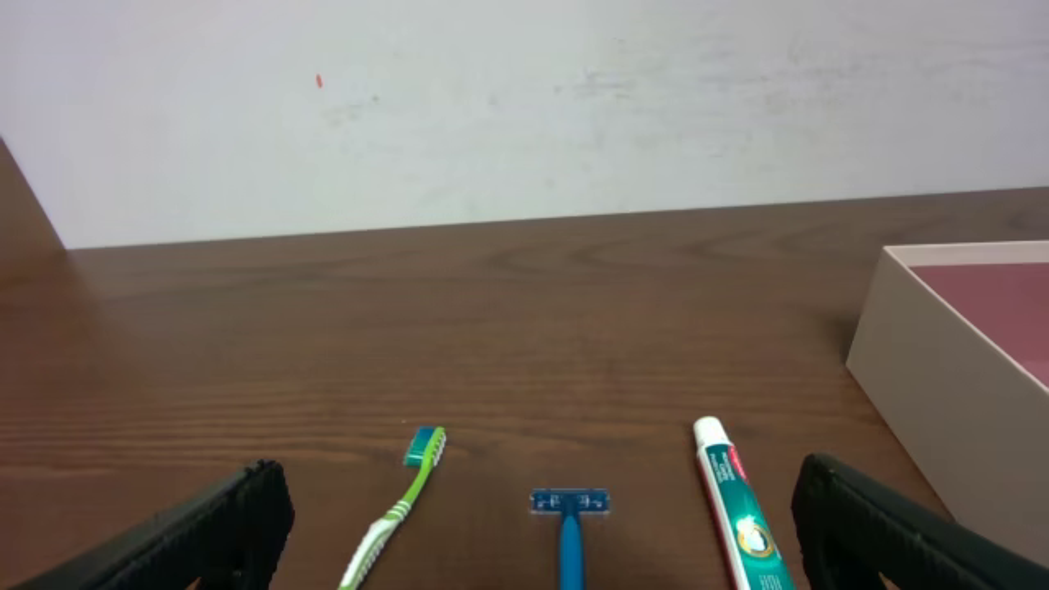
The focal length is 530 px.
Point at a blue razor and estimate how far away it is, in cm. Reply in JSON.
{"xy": [569, 502], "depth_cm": 27.9}
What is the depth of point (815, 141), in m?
0.569
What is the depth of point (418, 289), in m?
0.498
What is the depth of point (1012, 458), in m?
0.223
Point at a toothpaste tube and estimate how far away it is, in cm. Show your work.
Location: (756, 562)
Edge pixels: (715, 518), (756, 500)
Size in pixels = √((756 - 715)² + (518 - 500)²) = 45 px
True size ≈ 2.1 cm
Distance from the camera = focal length × true size / size in pixels = 530 × 2.1 / 45 = 24.7 cm
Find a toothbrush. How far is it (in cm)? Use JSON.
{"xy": [428, 443], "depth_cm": 32.0}
